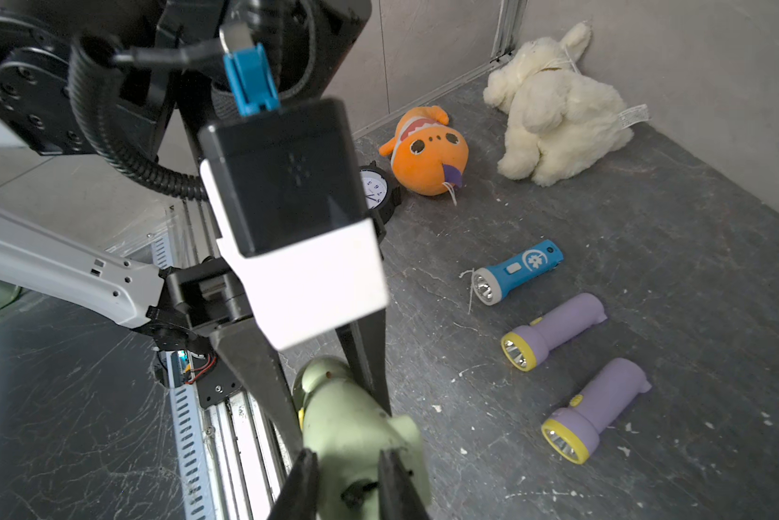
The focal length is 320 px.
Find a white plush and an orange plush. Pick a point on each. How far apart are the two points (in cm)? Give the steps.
White plush: at (564, 128), depth ≈ 44.4 cm
Orange plush: at (426, 149), depth ≈ 46.5 cm
Offset in the image plane ≈ 19.0 cm
Depth offset = 46.5 - 44.4 = 2.1 cm
Total distance = √(offset in the image plane² + depth offset²) = √(19.0² + 2.1²) = 19.1 cm
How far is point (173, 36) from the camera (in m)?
0.12
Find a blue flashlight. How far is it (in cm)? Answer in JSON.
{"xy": [495, 279], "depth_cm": 40.7}
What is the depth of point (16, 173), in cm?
51.5
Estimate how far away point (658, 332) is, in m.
0.38
